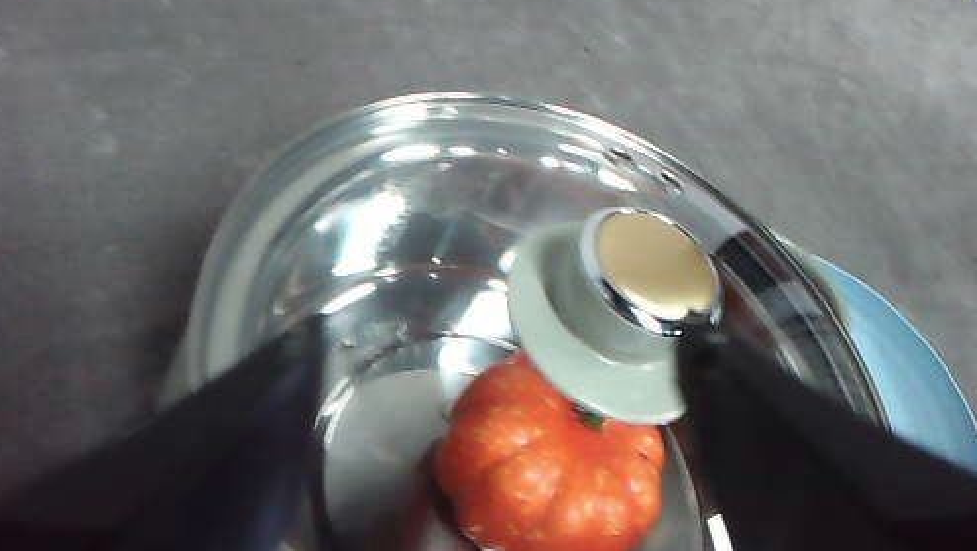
1. How far must the jaws travel forward to reach the level of the orange pumpkin at (549, 483)?
About 12.6 cm.
2. in the cam frame, jaws up or down toward the orange pumpkin at (549, 483)
Down.
3. Left or right: which way must the jaws travel to line up with the orange pumpkin at (549, 483)?
Right.
